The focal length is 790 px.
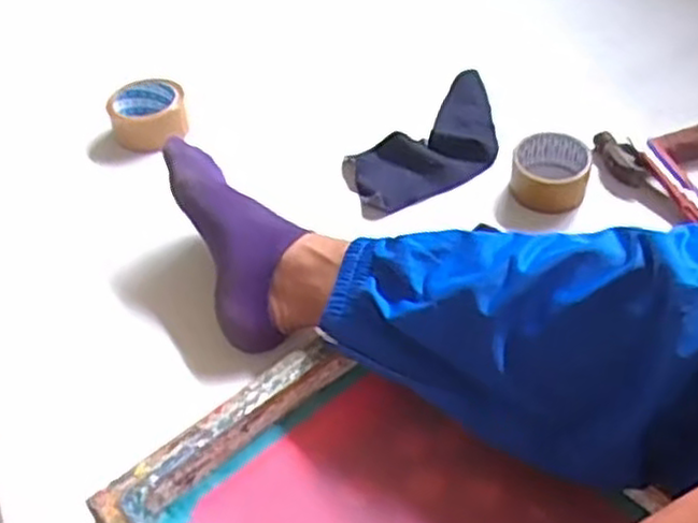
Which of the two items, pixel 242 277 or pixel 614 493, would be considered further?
pixel 242 277

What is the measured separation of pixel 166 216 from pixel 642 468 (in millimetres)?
532

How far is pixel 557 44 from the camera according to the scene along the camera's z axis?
40.08 inches

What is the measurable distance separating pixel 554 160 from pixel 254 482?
1.551 ft

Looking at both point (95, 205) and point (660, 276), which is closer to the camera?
point (660, 276)

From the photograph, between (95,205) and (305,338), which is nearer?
(305,338)

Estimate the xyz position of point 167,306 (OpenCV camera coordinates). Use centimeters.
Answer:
(-17.5, 4.4, 77.0)

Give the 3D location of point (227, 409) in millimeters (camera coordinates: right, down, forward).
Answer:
(-102, 124, 667)

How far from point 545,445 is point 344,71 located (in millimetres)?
871

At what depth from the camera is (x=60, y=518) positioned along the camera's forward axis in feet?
2.171

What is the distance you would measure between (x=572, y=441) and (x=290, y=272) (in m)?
0.283

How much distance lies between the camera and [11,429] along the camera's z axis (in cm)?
71.5

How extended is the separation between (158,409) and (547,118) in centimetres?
69.0

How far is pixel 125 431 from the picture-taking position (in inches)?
27.99

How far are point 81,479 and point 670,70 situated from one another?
85.5 centimetres

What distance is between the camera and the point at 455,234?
2.152 feet

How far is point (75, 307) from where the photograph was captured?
80.7cm

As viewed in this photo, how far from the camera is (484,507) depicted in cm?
63.5

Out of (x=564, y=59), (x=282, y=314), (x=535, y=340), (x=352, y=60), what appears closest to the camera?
(x=535, y=340)

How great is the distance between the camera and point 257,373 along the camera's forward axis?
715mm

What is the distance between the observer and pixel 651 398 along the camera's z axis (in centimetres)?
53.5

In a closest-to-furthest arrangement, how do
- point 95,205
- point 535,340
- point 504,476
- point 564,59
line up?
point 535,340 → point 504,476 → point 95,205 → point 564,59

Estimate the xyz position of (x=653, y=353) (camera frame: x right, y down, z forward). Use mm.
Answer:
(202, 61, 522)
